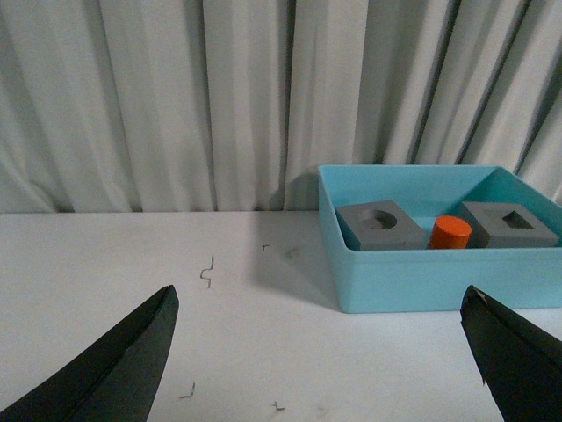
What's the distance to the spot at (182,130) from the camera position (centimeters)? I'd say 54.2 cm.
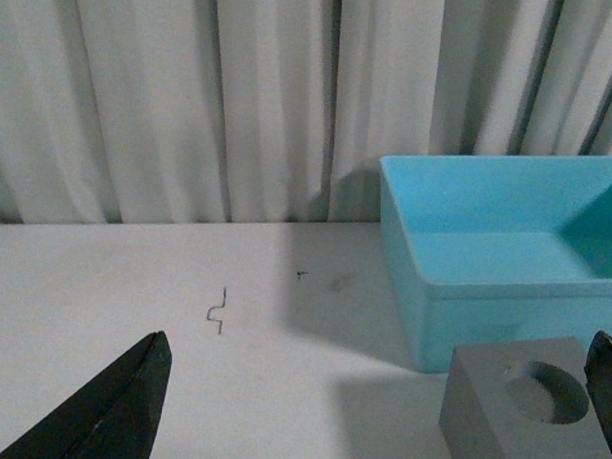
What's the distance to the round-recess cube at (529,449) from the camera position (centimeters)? I'd say 27.4 cm.
